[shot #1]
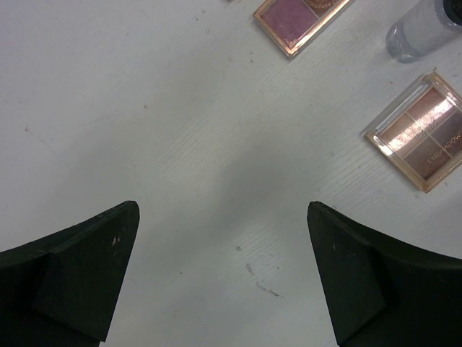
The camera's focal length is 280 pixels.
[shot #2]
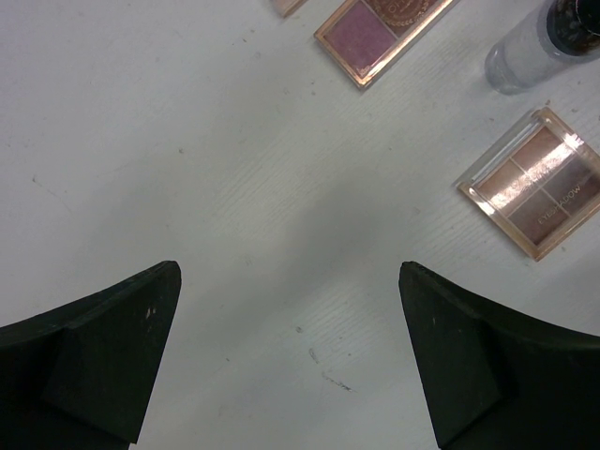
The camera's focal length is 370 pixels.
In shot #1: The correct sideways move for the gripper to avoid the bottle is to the left.
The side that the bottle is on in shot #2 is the right.
